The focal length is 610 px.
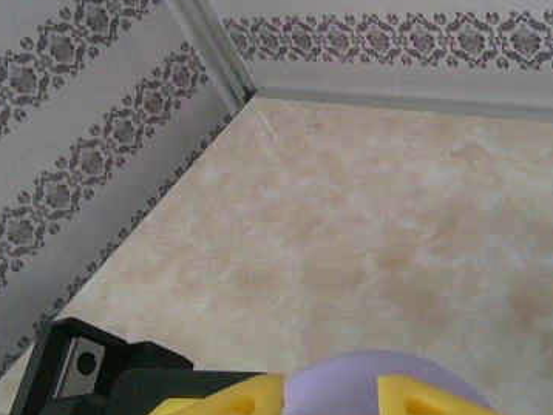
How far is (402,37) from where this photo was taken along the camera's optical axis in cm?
68.1

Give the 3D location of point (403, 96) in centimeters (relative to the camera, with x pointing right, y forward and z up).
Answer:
(15.9, 74.0, 13.9)

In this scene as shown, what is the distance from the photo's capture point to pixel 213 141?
2.756 feet

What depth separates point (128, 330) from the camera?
65.0 centimetres

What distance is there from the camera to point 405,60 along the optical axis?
704 mm

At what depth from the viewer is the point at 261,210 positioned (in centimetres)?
69.4

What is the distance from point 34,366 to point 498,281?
414mm

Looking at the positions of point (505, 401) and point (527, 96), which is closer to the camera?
point (505, 401)

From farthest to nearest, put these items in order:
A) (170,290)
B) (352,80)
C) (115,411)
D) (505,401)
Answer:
(352,80) > (170,290) > (505,401) > (115,411)

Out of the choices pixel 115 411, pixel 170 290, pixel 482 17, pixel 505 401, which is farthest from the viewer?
pixel 170 290

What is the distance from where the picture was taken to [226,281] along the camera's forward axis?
0.64 metres

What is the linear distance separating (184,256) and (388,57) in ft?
1.09

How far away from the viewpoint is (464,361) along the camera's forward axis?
0.46m

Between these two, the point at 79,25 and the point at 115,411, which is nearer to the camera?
the point at 115,411

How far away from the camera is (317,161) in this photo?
2.342ft

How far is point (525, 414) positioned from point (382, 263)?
0.19m

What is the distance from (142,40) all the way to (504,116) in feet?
1.56

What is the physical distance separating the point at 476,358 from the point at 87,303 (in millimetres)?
446

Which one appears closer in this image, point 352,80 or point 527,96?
point 527,96

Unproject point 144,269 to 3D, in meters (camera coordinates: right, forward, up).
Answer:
(-0.149, 0.711, -0.069)

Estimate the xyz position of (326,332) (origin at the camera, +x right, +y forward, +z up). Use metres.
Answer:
(0.045, 0.539, -0.109)

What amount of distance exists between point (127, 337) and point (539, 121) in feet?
1.57

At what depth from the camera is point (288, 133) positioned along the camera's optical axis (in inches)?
30.68
